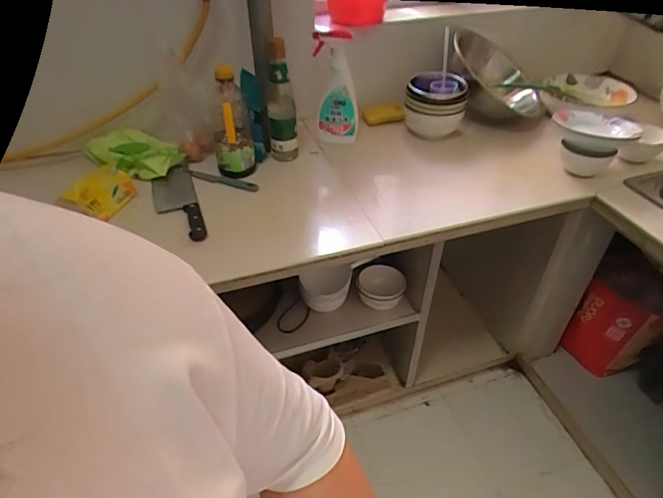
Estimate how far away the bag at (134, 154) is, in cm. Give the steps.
Edge pixels: (91, 139), (170, 168)
Real size ≈ 18.9 cm
Apparent size = √((170 − 91)² + (168 − 139)²) = 84 px
Focal length ≈ 450 px
Depth = focal length × real size / apparent size = 450 × 18.9 / 84 = 101.2 cm
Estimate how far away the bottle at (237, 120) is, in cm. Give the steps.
Edge pixels: (221, 63), (240, 178)
Real size ≈ 24.3 cm
Apparent size = √((240 − 221)² + (178 − 63)²) = 117 px
Depth = focal length × real size / apparent size = 450 × 24.3 / 117 = 93.5 cm
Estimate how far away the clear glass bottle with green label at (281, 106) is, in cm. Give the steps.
Edge pixels: (278, 36), (284, 161)
Real size ≈ 26.7 cm
Apparent size = √((284 − 278)² + (161 − 36)²) = 125 px
Depth = focal length × real size / apparent size = 450 × 26.7 / 125 = 96.1 cm
